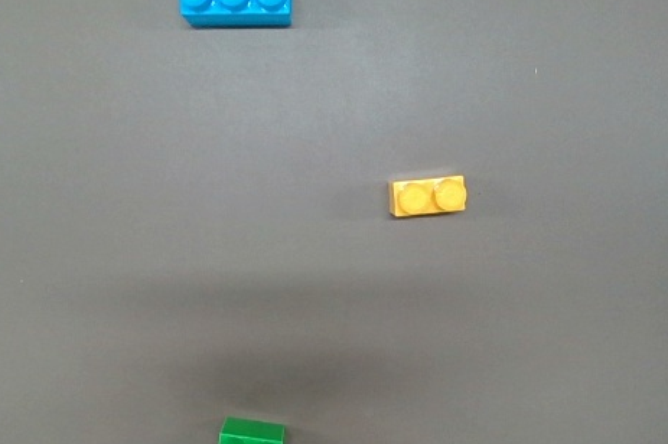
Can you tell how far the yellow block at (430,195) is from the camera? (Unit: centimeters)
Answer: 48.6 cm.
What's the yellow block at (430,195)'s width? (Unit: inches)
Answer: 1.2 in.
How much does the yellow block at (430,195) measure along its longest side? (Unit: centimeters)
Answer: 6.4 cm.
